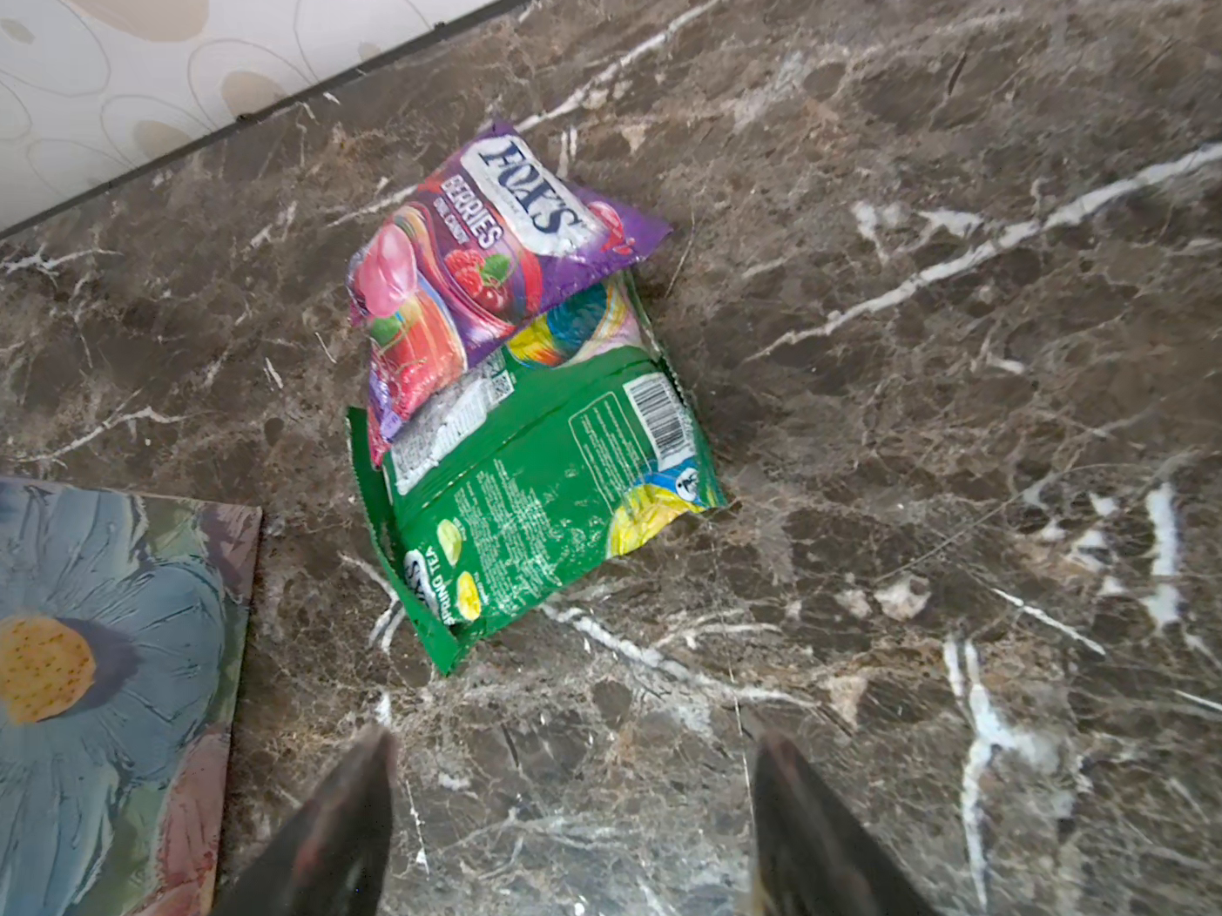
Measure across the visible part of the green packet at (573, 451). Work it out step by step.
Physical size ≈ 14.4 cm
Edges: (377, 552), (681, 397)
Size in pixels = √((681 − 377)² + (552 − 397)²) = 341 px
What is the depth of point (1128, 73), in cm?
20.3
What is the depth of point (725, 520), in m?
0.228
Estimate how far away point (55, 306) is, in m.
0.496
